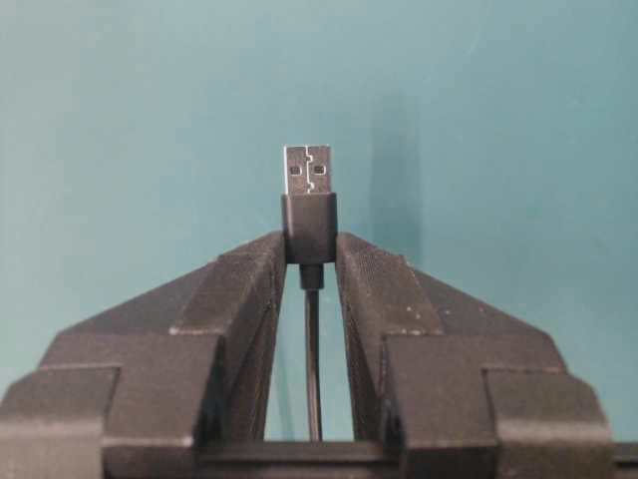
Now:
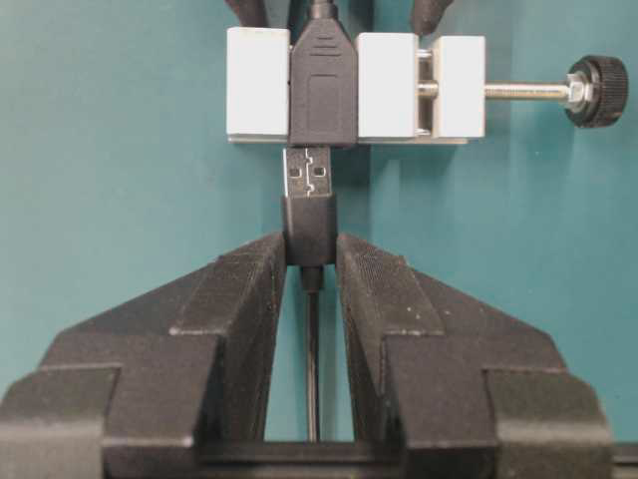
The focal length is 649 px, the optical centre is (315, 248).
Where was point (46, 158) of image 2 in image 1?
out of view
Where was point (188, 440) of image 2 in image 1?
on the gripper
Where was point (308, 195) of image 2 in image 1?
moved
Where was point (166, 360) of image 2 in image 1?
on the gripper
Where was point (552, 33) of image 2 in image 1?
out of view
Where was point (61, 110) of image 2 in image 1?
out of view
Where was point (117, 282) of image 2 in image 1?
out of view
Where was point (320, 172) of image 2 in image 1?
moved
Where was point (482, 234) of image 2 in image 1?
out of view
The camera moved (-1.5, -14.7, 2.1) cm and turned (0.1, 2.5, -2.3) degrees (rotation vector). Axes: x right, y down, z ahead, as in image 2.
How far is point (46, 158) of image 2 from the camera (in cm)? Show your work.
Same point in image 1: out of view, so can't triangulate
Depth ≈ 16.8 cm
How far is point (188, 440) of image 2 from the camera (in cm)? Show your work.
Same point in image 1: it moves with the camera, so can't triangulate
Depth ≈ 6.7 cm
